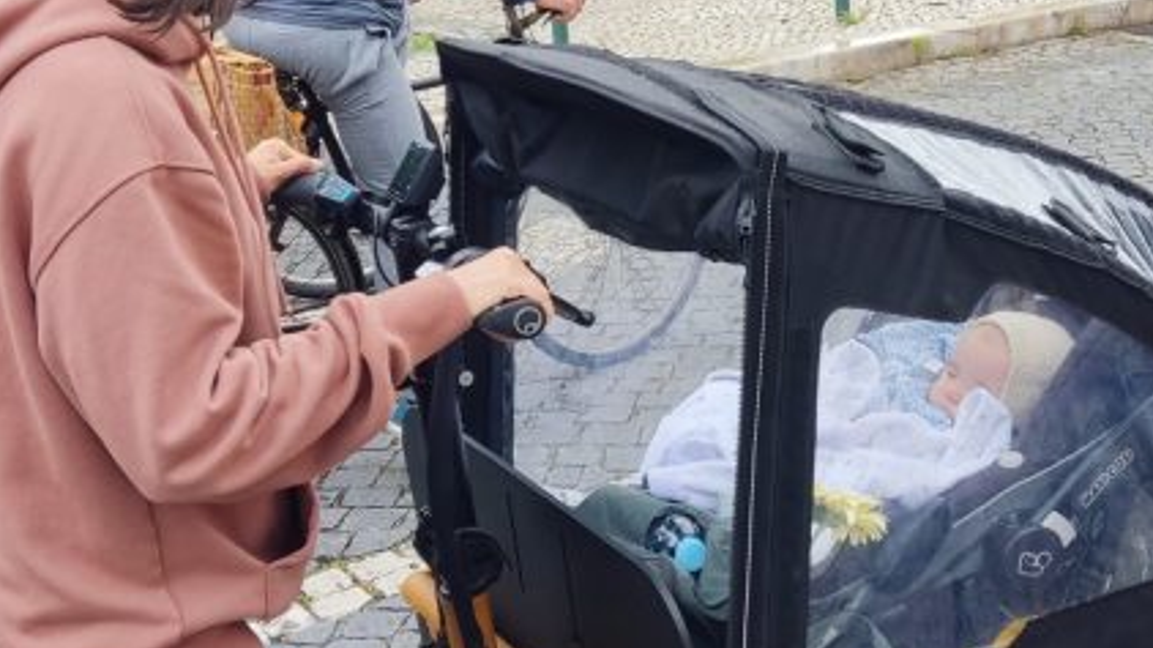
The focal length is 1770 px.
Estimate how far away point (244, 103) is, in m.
4.621
